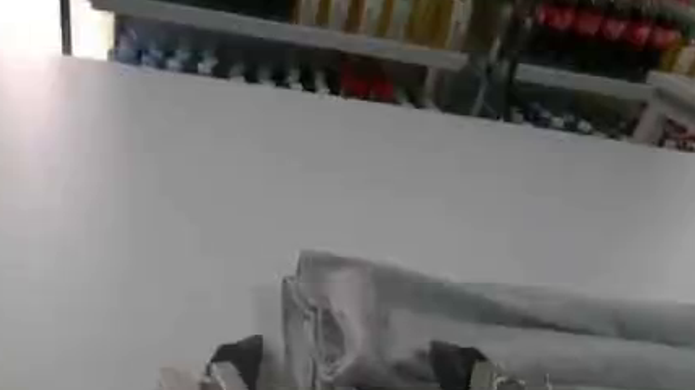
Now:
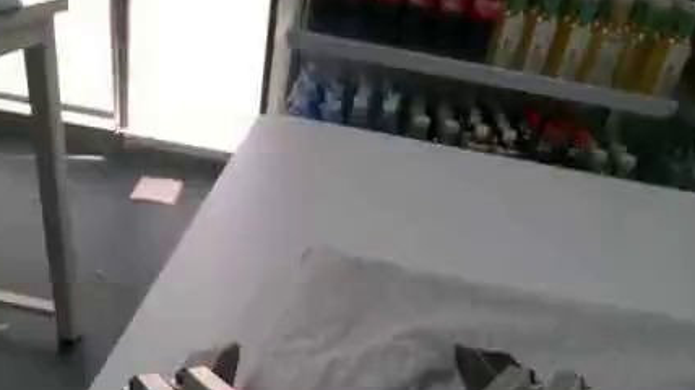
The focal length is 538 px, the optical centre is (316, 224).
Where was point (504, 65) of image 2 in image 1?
[308, 24]
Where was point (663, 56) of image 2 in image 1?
[449, 12]
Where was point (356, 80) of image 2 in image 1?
[175, 43]
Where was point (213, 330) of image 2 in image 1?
out of view
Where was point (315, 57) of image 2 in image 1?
[134, 24]
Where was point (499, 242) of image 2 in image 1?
[139, 136]
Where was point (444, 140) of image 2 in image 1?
hidden
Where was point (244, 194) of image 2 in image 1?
out of view
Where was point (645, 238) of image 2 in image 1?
[303, 133]
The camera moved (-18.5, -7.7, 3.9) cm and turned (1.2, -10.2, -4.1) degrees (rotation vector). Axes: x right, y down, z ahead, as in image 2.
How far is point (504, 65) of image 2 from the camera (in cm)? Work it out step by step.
Match in image 1: (308, 24)
Lens distortion: small
Corrected for the turn = (308, 24) rotated by (-1.2, 10.2, 4.1) degrees = (418, 37)
Shift in x = 418 - 504 = -86 px
Pixels from centre = 418 - 316 = 102 px
Depth = (focal length * move right - pixels from centre * move ahead) / shift = (538 * (-18.5) - 102 * 3.9) / (-86) = (-9953 - 397.8) / (-86) = -10350.8 / (-86) = 120.4 cm
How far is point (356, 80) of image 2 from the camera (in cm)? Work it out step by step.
Match in image 1: (175, 43)
Lens distortion: small
Corrected for the turn = (175, 43) rotated by (-1.2, 10.2, 4.1) degrees = (287, 54)
Shift in x = 287 - 356 = -69 px
Pixels from centre = 287 - 316 = -29 px
Depth = (focal length * move right - pixels from centre * move ahead) / shift = (538 * (-18.5) - (-29) * 3.9) / (-69) = (-9953 - (-113.1)) / (-69) = -9839.9 / (-69) = 142.6 cm
